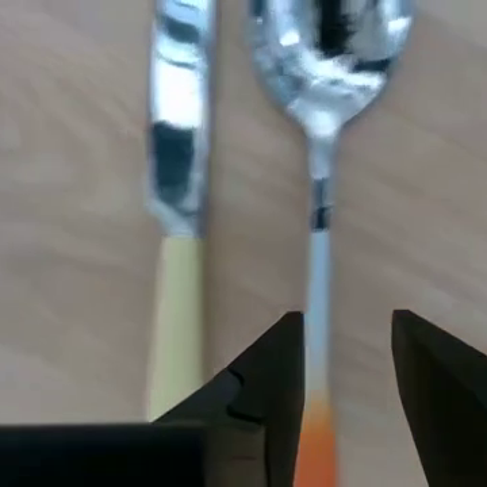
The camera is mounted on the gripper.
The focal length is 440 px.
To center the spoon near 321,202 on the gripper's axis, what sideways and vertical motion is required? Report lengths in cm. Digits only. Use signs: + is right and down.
(-0.5, -2.3)
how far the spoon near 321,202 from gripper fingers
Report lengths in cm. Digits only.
4.0
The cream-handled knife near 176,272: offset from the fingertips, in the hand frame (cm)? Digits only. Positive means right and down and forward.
(-4.8, -0.4, +2.3)
